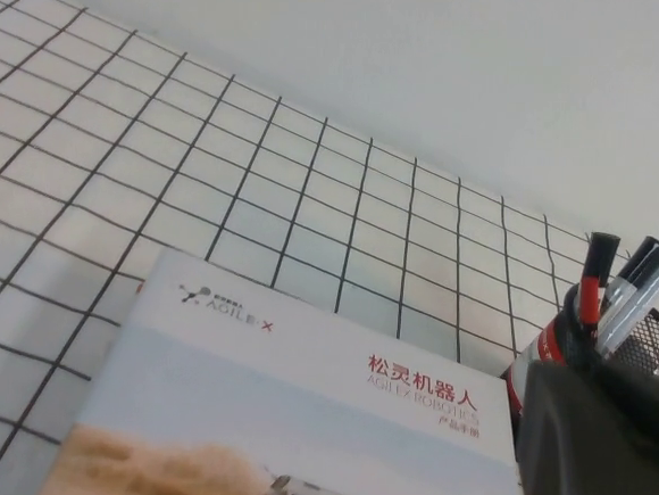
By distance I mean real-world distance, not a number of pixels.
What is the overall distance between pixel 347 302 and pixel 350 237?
0.080 m

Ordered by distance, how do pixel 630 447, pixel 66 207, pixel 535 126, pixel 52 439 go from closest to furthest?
1. pixel 630 447
2. pixel 52 439
3. pixel 66 207
4. pixel 535 126

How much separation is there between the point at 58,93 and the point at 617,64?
0.472m

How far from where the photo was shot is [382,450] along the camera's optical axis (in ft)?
1.098

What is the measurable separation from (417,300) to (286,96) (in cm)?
26.8

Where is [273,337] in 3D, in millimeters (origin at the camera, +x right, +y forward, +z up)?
(-30, 361, -47)

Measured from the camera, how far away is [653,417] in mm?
92

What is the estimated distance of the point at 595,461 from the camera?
7.9 cm

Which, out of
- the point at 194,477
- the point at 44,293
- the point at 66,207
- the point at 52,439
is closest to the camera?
the point at 194,477

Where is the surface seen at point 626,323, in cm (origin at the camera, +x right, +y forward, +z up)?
(17.9, 42.1, -4.6)

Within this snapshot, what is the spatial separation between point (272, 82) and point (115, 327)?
35.0cm

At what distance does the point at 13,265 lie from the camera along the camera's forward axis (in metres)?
0.413

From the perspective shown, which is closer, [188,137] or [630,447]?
[630,447]

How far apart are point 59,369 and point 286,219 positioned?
228 mm

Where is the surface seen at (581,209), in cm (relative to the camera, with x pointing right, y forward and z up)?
(25.4, 70.4, 3.8)

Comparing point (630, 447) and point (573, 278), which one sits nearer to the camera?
point (630, 447)

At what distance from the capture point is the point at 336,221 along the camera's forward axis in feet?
1.878

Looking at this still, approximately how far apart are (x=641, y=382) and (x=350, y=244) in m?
0.456

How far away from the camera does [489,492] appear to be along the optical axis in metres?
0.340

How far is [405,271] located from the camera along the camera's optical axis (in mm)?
556

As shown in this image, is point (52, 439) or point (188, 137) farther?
point (188, 137)

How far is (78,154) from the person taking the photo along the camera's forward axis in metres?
0.514

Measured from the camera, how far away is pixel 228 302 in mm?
367
